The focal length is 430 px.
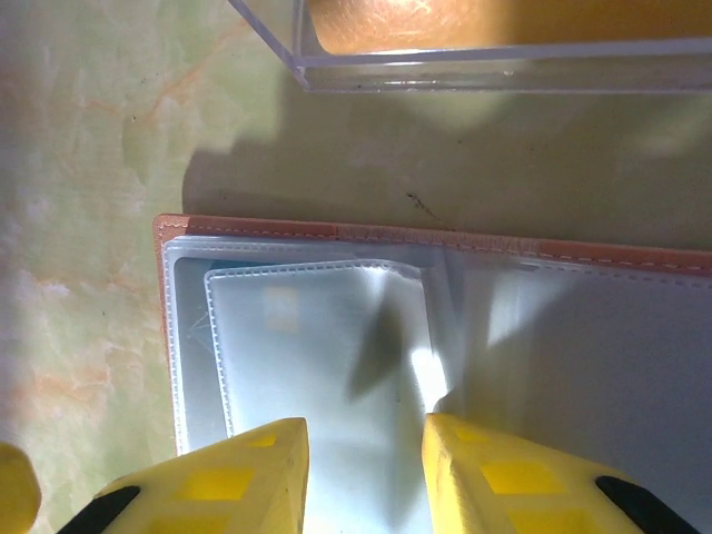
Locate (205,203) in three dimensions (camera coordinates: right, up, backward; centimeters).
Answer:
(-4.3, 1.8, -12.0)

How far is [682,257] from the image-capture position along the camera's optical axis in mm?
71

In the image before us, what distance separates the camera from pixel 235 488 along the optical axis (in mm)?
69

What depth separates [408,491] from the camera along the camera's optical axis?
98 millimetres

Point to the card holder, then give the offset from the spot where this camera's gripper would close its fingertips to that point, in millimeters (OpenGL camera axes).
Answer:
(623, 367), offset (46, 18, 15)

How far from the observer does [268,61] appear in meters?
0.10

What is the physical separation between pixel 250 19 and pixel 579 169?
8.2 cm

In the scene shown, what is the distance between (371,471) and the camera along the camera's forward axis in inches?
3.97

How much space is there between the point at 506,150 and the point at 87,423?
0.607ft

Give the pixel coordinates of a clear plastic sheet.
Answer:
(317, 345)

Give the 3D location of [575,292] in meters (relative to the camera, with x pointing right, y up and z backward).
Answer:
(0.040, -0.004, -0.079)

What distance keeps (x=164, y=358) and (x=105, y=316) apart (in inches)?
1.22

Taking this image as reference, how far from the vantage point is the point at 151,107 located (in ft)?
0.41

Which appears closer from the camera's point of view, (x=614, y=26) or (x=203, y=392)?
(x=614, y=26)

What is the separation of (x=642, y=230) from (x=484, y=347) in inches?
1.37

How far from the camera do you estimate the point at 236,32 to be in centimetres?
10.5

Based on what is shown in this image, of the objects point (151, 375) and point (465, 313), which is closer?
point (465, 313)

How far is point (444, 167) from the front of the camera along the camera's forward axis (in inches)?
3.46

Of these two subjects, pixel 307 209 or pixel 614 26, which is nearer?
pixel 614 26
